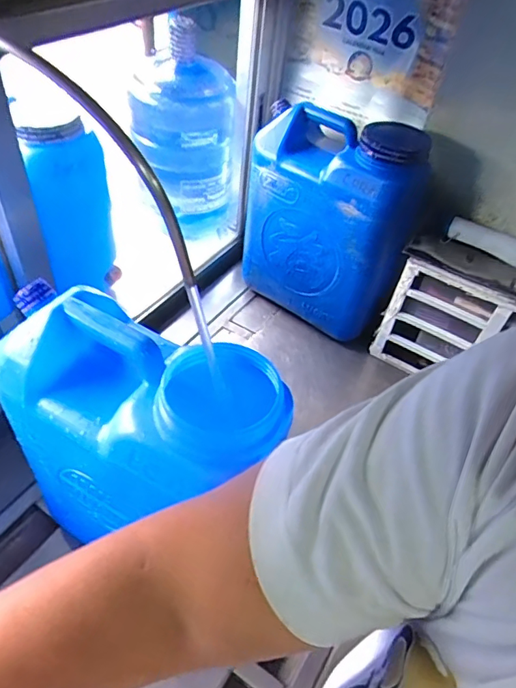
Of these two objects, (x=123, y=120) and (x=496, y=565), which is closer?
(x=496, y=565)

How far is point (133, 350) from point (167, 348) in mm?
103

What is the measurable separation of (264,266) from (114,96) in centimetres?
53.1

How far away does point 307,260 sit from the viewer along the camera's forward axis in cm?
103.0

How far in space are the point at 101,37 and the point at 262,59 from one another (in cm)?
37.1

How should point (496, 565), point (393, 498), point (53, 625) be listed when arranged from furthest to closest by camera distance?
point (53, 625) → point (393, 498) → point (496, 565)

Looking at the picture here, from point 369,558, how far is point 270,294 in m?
0.970

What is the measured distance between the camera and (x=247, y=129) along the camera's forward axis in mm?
1096

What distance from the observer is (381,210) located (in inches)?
35.09

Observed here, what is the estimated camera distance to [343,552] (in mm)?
225

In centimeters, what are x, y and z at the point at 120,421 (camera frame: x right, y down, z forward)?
(-13.5, 7.6, 48.6)

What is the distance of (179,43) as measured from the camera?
45.46 inches

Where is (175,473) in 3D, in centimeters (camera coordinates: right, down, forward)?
(-7.6, 11.9, 45.4)

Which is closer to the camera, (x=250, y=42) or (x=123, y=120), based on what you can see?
(x=250, y=42)

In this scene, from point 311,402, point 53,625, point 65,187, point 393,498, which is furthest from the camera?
point 311,402

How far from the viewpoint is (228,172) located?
4.291 feet

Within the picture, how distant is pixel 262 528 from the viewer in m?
0.240

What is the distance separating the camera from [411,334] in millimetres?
1037

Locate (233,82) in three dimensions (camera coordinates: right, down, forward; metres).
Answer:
(-0.058, -0.625, 1.182)

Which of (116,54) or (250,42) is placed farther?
(116,54)

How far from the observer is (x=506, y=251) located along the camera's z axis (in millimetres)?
956

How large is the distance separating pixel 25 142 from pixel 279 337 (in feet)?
2.032

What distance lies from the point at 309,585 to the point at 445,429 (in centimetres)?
9.4
